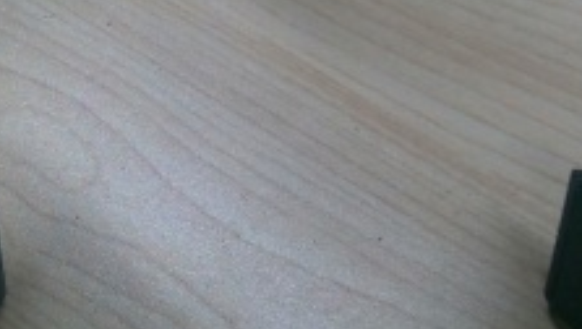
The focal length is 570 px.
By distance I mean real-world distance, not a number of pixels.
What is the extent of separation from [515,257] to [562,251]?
0.053 feet

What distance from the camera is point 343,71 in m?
0.11

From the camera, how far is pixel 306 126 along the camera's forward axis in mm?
100

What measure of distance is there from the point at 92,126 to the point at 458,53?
0.225 ft

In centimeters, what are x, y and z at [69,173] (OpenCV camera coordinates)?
(-3.7, 0.2, 9.2)

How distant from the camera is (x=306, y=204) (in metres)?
0.09

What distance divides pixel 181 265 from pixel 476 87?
6.2 centimetres

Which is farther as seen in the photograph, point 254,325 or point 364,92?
point 364,92

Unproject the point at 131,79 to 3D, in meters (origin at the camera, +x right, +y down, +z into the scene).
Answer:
(-0.029, -0.016, 0.101)

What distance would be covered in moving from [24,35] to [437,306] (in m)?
0.09

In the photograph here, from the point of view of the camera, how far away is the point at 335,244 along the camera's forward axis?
92 millimetres

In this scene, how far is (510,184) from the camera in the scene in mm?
99

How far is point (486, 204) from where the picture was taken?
97mm

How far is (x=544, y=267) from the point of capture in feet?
0.31

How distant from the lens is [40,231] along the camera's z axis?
8.7 cm

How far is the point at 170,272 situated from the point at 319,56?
4.9 centimetres

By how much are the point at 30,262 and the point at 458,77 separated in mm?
81

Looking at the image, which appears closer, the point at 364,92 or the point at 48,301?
the point at 48,301

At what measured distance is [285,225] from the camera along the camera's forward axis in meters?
0.09

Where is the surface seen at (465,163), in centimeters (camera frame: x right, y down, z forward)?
(2.9, 0.0, 10.0)
